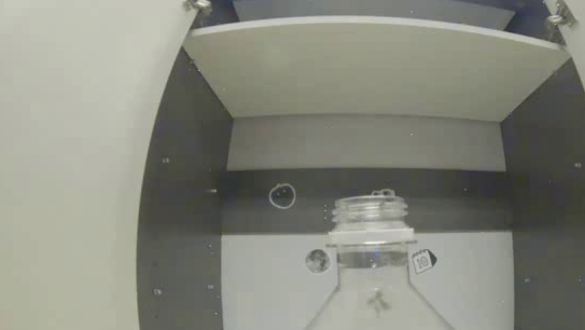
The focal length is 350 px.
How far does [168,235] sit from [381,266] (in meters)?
0.327

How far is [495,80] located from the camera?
0.459 meters

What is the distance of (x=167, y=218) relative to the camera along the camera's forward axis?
39.3 cm

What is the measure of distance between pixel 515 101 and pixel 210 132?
0.509 metres

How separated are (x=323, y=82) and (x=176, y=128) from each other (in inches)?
9.39

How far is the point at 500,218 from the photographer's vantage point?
50.5 cm

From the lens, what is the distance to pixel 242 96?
0.579m

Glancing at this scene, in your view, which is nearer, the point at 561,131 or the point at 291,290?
the point at 561,131

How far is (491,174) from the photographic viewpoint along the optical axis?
1.762 ft

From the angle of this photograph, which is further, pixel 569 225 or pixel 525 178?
pixel 525 178

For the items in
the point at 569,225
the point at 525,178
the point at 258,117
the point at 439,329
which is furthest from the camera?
the point at 258,117

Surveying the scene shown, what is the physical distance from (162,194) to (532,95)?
0.569 meters

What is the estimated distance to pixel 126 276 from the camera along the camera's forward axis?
11.18 inches

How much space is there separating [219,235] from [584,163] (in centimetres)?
54.7

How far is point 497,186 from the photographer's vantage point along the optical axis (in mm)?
528

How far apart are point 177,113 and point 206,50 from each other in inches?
4.52

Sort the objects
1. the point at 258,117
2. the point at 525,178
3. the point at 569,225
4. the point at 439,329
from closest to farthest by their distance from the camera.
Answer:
1. the point at 439,329
2. the point at 569,225
3. the point at 525,178
4. the point at 258,117

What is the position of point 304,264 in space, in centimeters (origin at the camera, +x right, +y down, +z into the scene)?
(1.5, 17.4, 51.4)

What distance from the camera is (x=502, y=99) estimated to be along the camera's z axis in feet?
1.654

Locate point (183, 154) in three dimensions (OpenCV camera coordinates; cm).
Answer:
(-14.5, -2.1, 44.6)

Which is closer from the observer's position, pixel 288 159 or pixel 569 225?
pixel 569 225

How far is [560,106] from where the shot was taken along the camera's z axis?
382 millimetres

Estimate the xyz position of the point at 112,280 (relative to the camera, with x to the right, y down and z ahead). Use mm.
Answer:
(-167, 102, 263)
